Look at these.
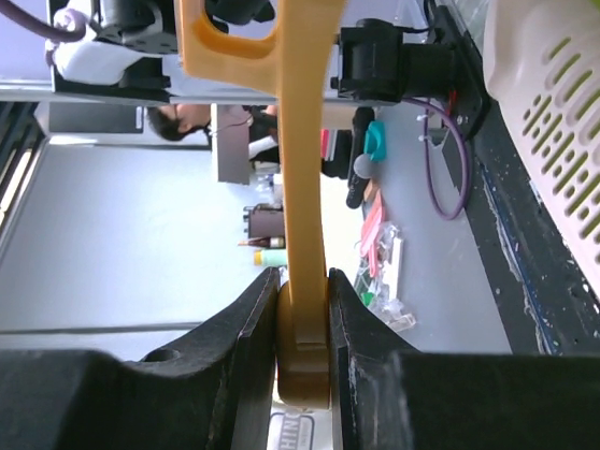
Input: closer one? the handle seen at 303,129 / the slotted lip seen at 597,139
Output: handle
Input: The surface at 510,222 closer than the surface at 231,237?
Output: yep
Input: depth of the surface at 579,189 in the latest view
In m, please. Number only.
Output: 0.17
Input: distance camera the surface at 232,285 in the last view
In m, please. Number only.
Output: 2.63
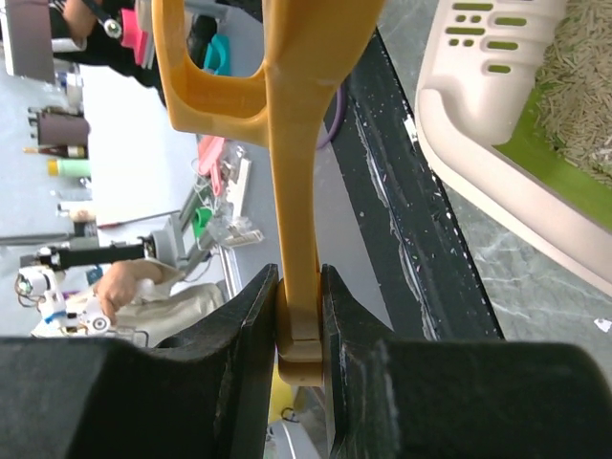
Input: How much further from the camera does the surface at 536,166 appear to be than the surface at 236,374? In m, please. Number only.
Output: 0.19
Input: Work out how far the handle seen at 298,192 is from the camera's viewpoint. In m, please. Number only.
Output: 0.10
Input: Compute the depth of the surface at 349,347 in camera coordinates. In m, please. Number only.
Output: 0.07
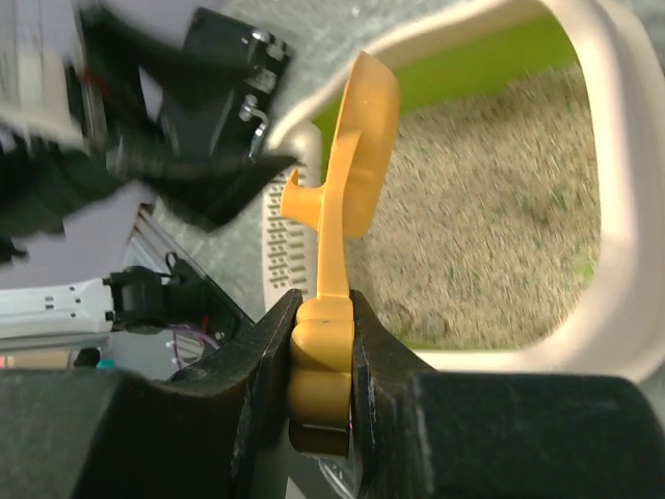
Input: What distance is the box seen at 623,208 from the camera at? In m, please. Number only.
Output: 0.20
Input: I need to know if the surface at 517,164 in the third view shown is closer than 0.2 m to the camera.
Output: nope
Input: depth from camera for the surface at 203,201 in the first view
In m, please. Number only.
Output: 2.95
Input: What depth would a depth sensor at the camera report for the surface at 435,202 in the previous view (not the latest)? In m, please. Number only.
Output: 0.35
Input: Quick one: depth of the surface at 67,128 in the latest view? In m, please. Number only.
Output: 0.22
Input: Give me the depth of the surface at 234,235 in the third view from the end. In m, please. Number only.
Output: 2.82
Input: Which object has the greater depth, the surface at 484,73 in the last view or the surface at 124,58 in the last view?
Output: surface at 484,73 in the last view
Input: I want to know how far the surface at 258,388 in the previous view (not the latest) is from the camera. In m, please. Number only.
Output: 0.11
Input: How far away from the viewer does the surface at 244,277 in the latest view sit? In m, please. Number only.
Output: 0.60
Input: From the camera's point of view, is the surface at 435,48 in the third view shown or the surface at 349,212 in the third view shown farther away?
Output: surface at 435,48 in the third view shown
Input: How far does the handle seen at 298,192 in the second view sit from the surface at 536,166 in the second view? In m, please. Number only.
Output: 0.24
